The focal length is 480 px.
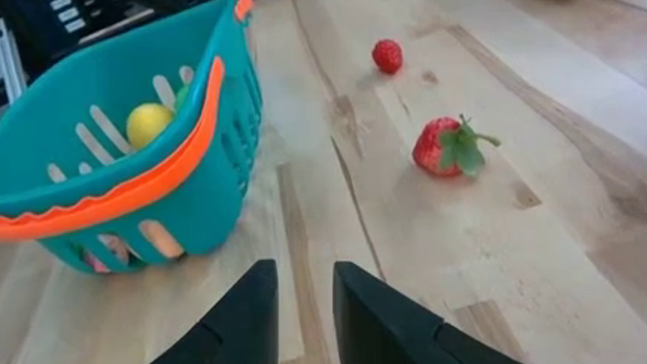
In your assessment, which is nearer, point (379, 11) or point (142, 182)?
point (142, 182)

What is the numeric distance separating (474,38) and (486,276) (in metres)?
0.24

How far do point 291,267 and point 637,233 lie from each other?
16.5 centimetres

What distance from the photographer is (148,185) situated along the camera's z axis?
228 millimetres

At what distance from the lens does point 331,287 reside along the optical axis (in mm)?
254

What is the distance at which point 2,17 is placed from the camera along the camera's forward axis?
2.073ft

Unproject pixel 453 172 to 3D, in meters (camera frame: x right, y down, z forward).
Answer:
(0.073, -0.005, 0.286)

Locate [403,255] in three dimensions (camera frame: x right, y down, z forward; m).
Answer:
(0.041, 0.038, 0.257)

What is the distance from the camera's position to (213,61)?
26.9 cm

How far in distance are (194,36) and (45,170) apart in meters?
0.16

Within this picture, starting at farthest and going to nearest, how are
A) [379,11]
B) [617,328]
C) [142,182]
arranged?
[379,11] → [142,182] → [617,328]

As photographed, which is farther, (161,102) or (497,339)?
(161,102)

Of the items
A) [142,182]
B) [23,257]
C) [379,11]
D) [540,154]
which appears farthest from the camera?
[379,11]

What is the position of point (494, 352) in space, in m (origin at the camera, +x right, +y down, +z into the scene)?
(0.023, 0.024, 0.069)

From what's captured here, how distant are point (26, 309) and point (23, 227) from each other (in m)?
0.12

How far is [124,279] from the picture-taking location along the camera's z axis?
30.4 cm

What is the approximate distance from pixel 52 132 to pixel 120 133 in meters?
0.07

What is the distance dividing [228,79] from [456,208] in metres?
0.15

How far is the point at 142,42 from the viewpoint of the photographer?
39.9 cm

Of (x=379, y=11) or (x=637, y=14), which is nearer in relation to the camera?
(x=637, y=14)

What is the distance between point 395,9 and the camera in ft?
1.62

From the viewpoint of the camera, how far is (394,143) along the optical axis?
0.33 meters

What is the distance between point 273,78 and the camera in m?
0.46
